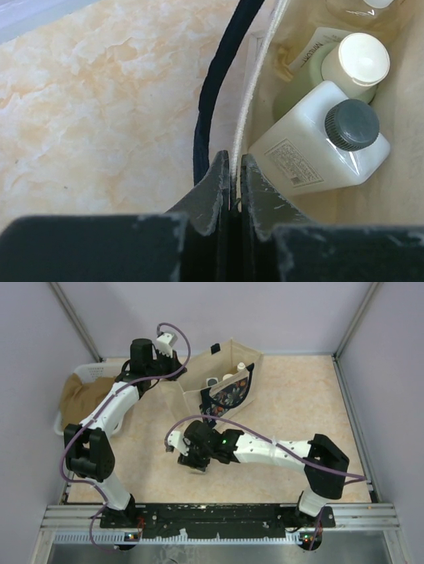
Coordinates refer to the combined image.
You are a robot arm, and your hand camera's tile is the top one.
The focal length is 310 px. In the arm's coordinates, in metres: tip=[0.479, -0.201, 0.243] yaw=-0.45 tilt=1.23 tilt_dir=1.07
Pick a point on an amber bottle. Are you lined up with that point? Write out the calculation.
Amber bottle: pixel (348, 1)
Where the gripper would land if lowered straight down: (212, 205)
Offset right in the image ≈ 0.108 m
Offset up in the image ≈ 0.162 m
Image right, in the arm's axes = (cos(yaw), sin(yaw)) = (cos(-0.45), sin(-0.45)) = (0.900, -0.435)
Image up, in the arm's axes = (-sin(yaw), cos(yaw)) = (0.435, 0.900)
Move = offset right × image right + offset up × image up = 0.108 × (0.900, -0.435) + 0.162 × (0.435, 0.900) = (0.168, 0.099) m
Goal = tip + move = (0.479, -0.201) + (0.168, 0.099) = (0.647, -0.102) m
Length of the move = √(0.168² + 0.099²) = 0.195 m
Lined up (within 0.02 m)? 0.195 ≥ 0.02, so no
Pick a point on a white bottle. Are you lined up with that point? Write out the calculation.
White bottle: pixel (312, 157)
Where the gripper would land if lowered straight down: (212, 205)
Offset right in the image ≈ 0.066 m
Offset up in the image ≈ 0.022 m
Image right, in the arm's axes = (cos(yaw), sin(yaw)) = (cos(-0.45), sin(-0.45)) = (0.900, -0.435)
Image up, in the arm's axes = (-sin(yaw), cos(yaw)) = (0.435, 0.900)
Move = offset right × image right + offset up × image up = 0.066 × (0.900, -0.435) + 0.022 × (0.435, 0.900) = (0.069, -0.009) m
Goal = tip + move = (0.479, -0.201) + (0.069, -0.009) = (0.548, -0.210) m
Length of the move = √(0.069² + (-0.009)²) = 0.070 m
Lined up (within 0.02 m)? 0.070 ≥ 0.02, so no
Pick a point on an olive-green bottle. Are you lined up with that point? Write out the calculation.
Olive-green bottle: pixel (364, 61)
Where the gripper would land if lowered straight down: (212, 205)
Offset right in the image ≈ 0.113 m
Offset up in the image ≈ 0.101 m
Image right, in the arm's axes = (cos(yaw), sin(yaw)) = (cos(-0.45), sin(-0.45)) = (0.900, -0.435)
Image up, in the arm's axes = (-sin(yaw), cos(yaw)) = (0.435, 0.900)
Move = offset right × image right + offset up × image up = 0.113 × (0.900, -0.435) + 0.101 × (0.435, 0.900) = (0.146, 0.042) m
Goal = tip + move = (0.479, -0.201) + (0.146, 0.042) = (0.625, -0.159) m
Length of the move = √(0.146² + 0.042²) = 0.152 m
Lined up (within 0.02 m)? 0.152 ≥ 0.02, so no
